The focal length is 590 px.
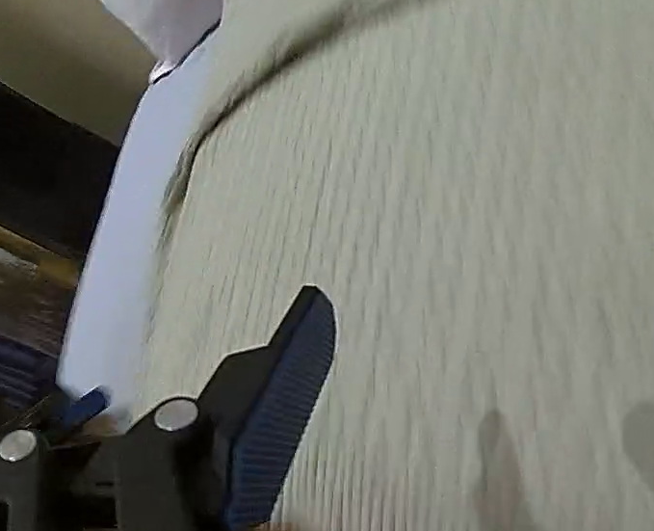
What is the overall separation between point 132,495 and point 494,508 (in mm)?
161

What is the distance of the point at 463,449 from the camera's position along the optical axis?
0.709ft

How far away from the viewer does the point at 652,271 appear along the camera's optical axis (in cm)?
17.5

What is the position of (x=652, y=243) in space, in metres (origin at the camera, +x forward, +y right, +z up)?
(0.177, 0.107, 0.005)

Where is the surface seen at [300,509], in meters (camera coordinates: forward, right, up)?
(0.288, -0.019, -0.124)

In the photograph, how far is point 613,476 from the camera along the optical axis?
0.545ft

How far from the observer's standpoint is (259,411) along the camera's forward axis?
93mm

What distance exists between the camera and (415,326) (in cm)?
25.4

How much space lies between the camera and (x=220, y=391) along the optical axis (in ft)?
0.320

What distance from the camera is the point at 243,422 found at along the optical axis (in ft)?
0.292

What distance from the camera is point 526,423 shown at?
0.198 meters

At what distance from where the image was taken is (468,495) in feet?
0.687

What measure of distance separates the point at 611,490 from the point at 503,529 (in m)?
0.045

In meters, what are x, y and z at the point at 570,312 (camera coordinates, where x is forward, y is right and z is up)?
(0.196, 0.084, -0.018)
